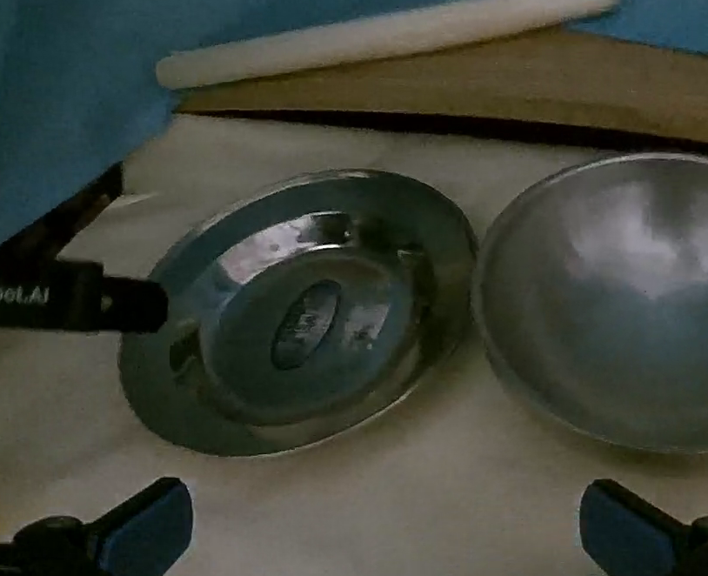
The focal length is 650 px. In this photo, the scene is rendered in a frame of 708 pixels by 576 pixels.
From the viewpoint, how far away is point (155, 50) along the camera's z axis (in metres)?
0.320

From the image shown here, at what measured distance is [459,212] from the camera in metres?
0.265

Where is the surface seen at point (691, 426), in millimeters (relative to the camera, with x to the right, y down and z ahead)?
(91, 36, 156)

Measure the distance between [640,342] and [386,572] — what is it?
11.0 centimetres

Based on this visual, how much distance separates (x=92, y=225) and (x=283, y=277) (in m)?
0.131

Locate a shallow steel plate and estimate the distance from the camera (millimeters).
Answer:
(290, 318), 282 millimeters

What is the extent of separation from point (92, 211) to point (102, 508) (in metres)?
0.207

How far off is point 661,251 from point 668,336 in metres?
0.032

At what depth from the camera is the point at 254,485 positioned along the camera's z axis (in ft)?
0.745

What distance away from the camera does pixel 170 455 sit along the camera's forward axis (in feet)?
0.806

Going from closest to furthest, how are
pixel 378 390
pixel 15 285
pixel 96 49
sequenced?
pixel 15 285 < pixel 378 390 < pixel 96 49

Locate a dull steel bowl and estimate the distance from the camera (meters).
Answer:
[665, 299], 0.201 meters

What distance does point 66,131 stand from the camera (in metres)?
0.312

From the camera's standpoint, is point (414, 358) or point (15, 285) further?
point (414, 358)

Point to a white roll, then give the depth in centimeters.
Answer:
[387, 30], 28.1 centimeters

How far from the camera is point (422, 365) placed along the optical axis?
0.752 feet

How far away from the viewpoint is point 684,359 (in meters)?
0.185

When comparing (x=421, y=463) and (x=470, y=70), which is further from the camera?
(x=470, y=70)

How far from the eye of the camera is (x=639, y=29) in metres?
0.251

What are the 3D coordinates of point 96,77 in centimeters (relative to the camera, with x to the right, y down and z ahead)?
(-13.5, -11.1, 30.9)

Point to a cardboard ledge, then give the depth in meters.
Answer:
[552,92], 0.242 meters
